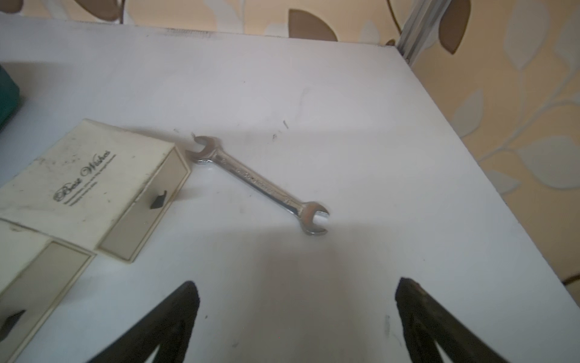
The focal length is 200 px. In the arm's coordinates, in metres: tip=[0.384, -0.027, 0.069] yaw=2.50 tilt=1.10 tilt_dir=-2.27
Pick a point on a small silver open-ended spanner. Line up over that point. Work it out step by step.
Small silver open-ended spanner: at (259, 185)
Spot straight below the gripper: (282, 309)
Error right in the image: about -0.025 m
Error up in the image: about 0.089 m
Image right, in the arm's axes = (cos(yaw), sin(yaw)) = (cos(2.50), sin(2.50)) = (-0.801, 0.598)
Image up, in the arm's axes = (-sin(yaw), cos(yaw)) = (-0.598, -0.801)
Move = error right * image right + error up * image up = -0.025 * (-0.801, 0.598) + 0.089 * (-0.598, -0.801) = (-0.033, -0.086) m
Target = tip + move = (0.384, -0.027) + (-0.033, -0.086) = (0.351, -0.113) m
Length of the move = sqrt((-0.033)^2 + (-0.086)^2) = 0.092 m
Lined up before the move (within 0.02 m)? 0.092 >= 0.02, so no
